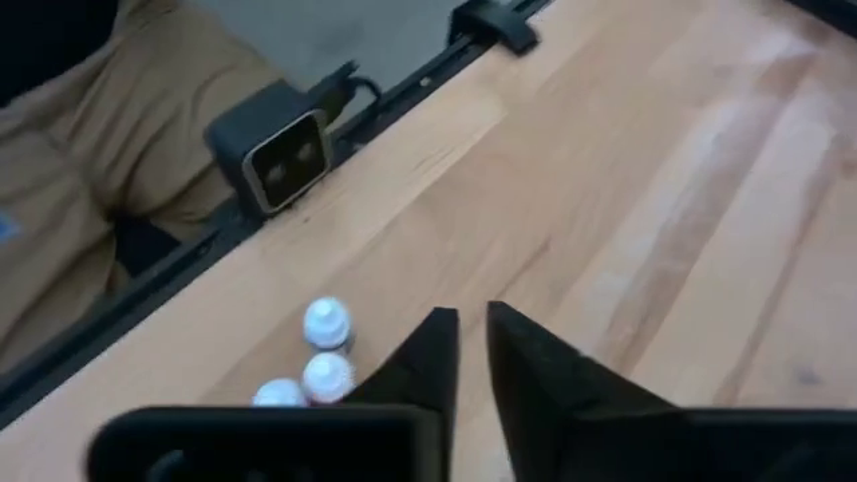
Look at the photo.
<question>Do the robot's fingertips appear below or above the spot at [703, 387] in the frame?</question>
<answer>Above.</answer>
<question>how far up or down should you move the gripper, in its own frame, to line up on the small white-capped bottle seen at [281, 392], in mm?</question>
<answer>42 millimeters down.</answer>
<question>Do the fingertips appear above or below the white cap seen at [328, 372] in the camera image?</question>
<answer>Above.</answer>
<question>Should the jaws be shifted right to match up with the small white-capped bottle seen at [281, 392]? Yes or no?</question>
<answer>No.</answer>
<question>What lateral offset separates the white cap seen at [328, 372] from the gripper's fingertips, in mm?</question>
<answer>45 millimeters left.</answer>
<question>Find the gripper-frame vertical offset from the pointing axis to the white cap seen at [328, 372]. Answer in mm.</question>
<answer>38 millimeters down.</answer>
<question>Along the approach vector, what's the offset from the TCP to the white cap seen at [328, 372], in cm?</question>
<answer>2.8 centimeters.</answer>
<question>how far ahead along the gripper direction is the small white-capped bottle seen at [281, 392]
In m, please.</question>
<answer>0.023 meters.</answer>
